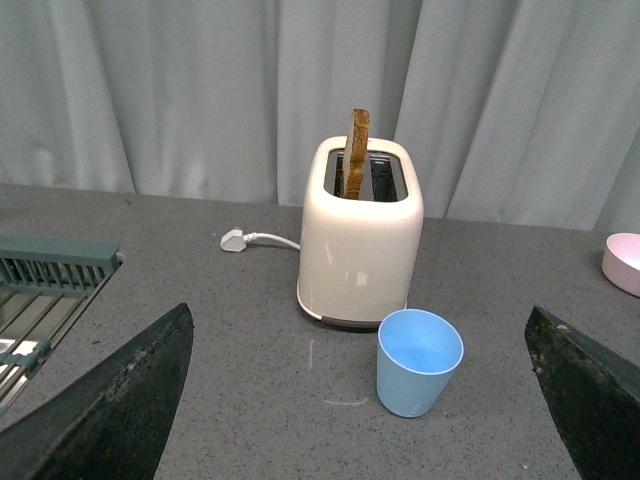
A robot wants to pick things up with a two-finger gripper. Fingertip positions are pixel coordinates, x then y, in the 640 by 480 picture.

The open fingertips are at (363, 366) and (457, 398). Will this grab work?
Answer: Yes

